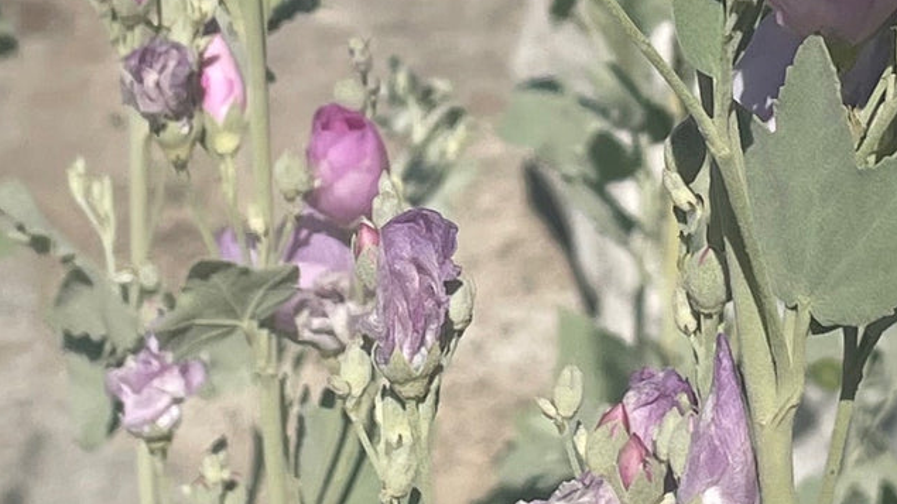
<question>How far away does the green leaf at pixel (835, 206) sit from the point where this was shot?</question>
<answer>495 mm</answer>
